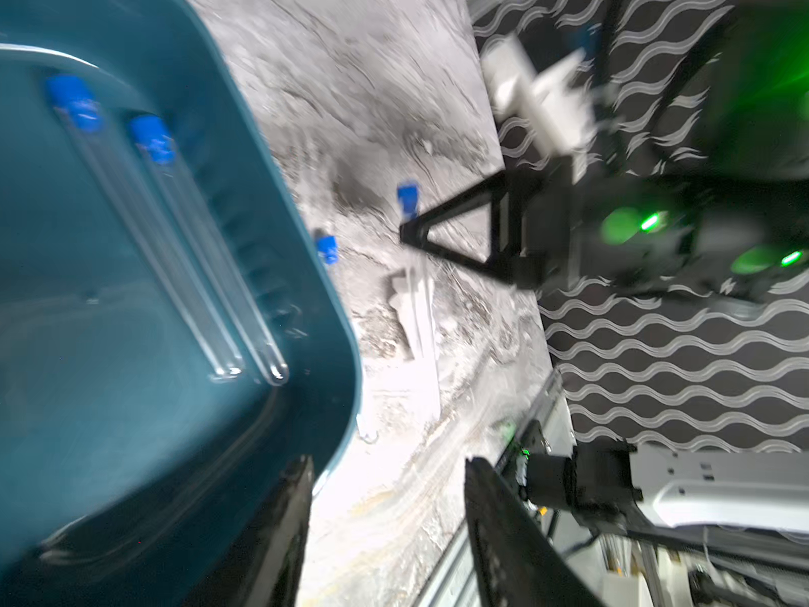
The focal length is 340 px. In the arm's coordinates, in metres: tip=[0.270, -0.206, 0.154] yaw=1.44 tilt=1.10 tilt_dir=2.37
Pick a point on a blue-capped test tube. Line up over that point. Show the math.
Blue-capped test tube: at (97, 140)
Spot straight below the gripper: (190, 447)
Error right in the picture ≈ -0.071 m
Error up in the picture ≈ 0.138 m
Picture right, in the arm's axes = (cos(yaw), sin(yaw)) = (cos(1.44), sin(1.44)) = (0.130, 0.991)
Picture up, in the arm's axes = (-sin(yaw), cos(yaw)) = (-0.991, 0.130)
Move = error right * picture right + error up * picture up = -0.071 * (0.130, 0.991) + 0.138 * (-0.991, 0.130) = (-0.146, -0.052) m
Target = tip + move = (0.270, -0.206) + (-0.146, -0.052) = (0.124, -0.258) m
Distance to move = sqrt((-0.146)^2 + (-0.052)^2) = 0.155 m
Lined up before moving (within 0.02 m)? 0.155 >= 0.02, so no
